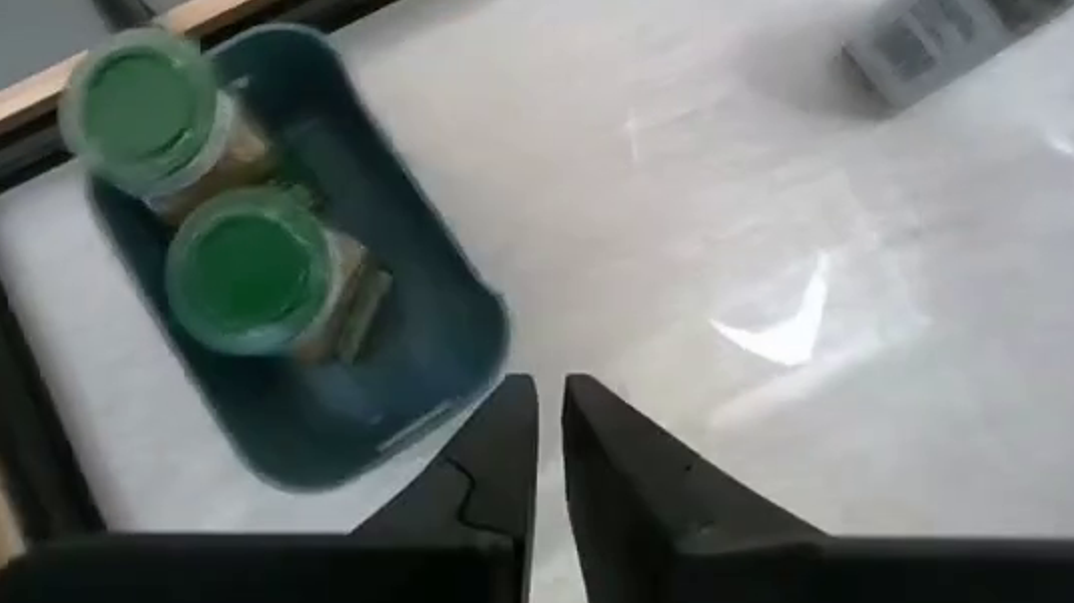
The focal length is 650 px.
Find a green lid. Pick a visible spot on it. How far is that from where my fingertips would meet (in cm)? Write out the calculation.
Where the fingertips would meet: at (553, 408), depth ≈ 11.0 cm
Green lid: at (251, 265), depth ≈ 17.3 cm
Ahead = object depth - fingertip depth = 17.3 - 11.0 = 6.3 cm
Right of the fingertips ≈ -7.4 cm
Down from the fingertips ≈ -2.7 cm
Distance = √(ahead² + right² + down²) = √(6.3² + (-7.4)² + (-2.7)²) = 10.1 cm
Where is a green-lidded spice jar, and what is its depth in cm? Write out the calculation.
Location: (161, 135)
Opposite edges: (98, 176), (219, 87)
Size in the image = √((219 - 98)² + (176 - 87)²) = 150 px
Real size ≈ 4.1 cm
Depth = focal length × real size / size in the image = 650 × 4.1 / 150 = 17.8 cm
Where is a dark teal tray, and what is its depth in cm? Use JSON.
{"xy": [317, 419], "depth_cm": 27.2}
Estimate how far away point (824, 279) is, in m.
0.28
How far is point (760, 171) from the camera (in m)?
0.29
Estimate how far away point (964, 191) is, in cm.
28.4
